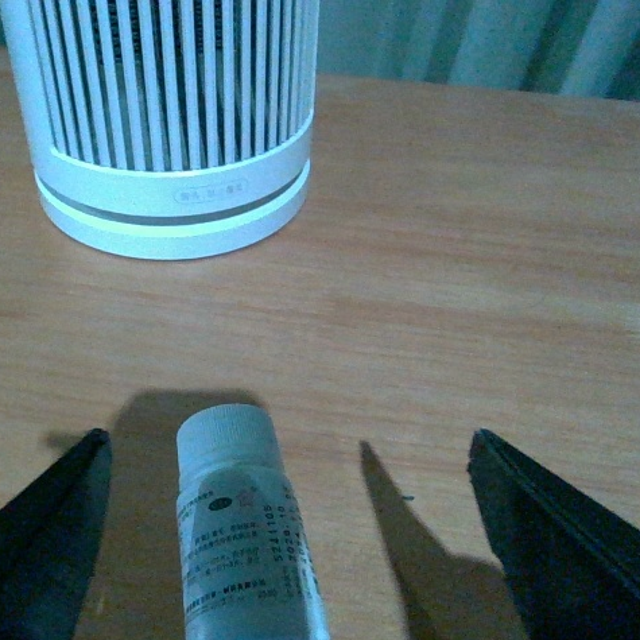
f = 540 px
Operator: Suppose the wrist-camera picture is spun 180 degrees. Of the medicine bottle located at (243,540) or the white ribbed appliance located at (167,123), which ends up closer to the image's bottom?
Robot: The white ribbed appliance.
Operator: Is it false that the white ribbed appliance located at (167,123) is closer to the camera than the medicine bottle located at (243,540)?
Robot: Yes.
Operator: Which vertical edge of the frame is not the closest one to the white ribbed appliance located at (167,123), right or left?
Robot: Right.
